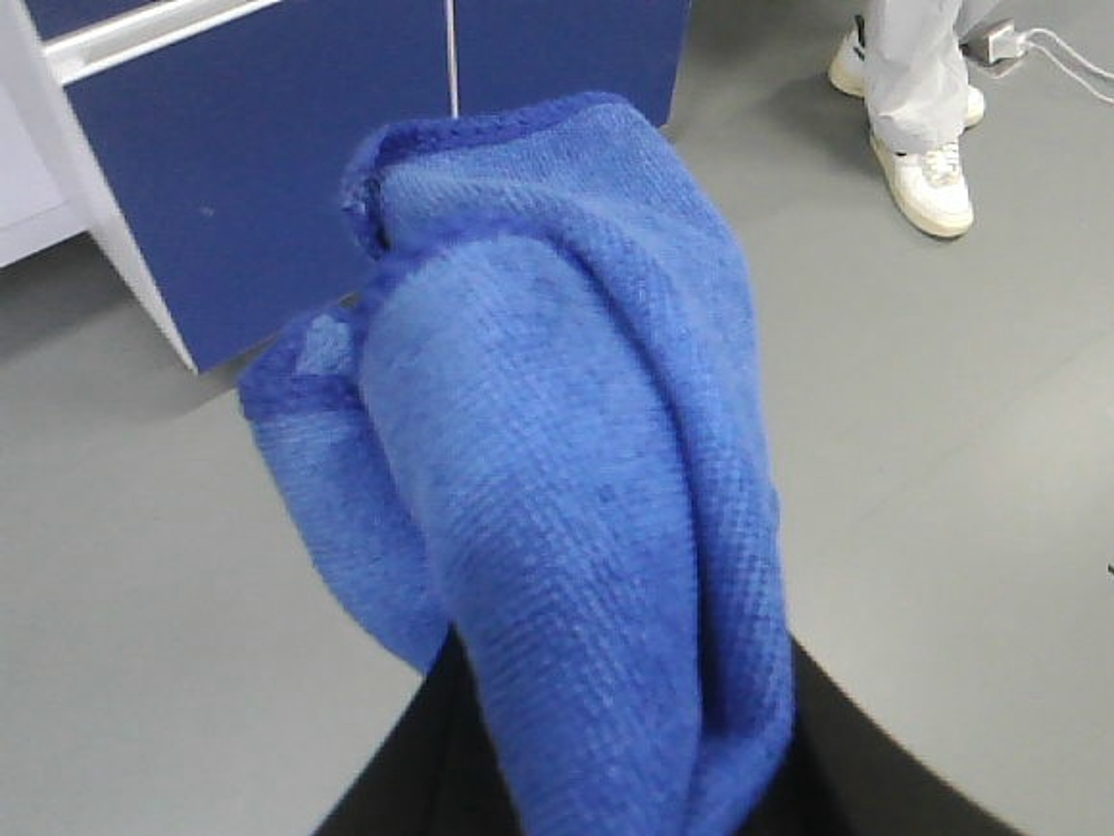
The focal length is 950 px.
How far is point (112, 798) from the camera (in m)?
0.97
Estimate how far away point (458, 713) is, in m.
0.09
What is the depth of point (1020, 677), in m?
1.16
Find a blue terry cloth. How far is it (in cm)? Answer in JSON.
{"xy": [513, 450], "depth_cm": 9.6}
